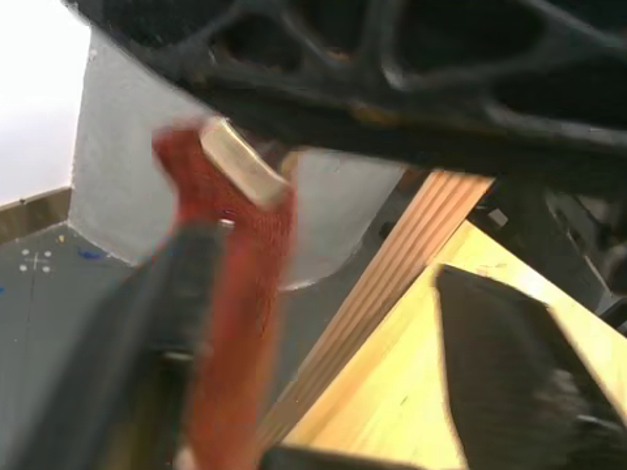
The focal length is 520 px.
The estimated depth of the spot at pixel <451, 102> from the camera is 0.060 m.
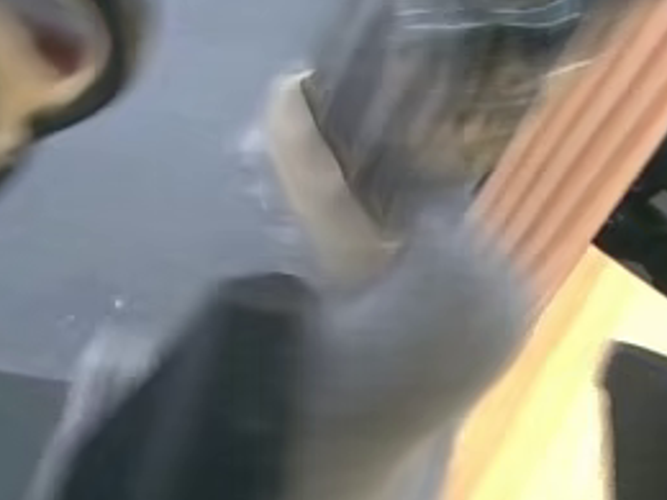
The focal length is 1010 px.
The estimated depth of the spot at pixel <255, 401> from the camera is 0.072 m.
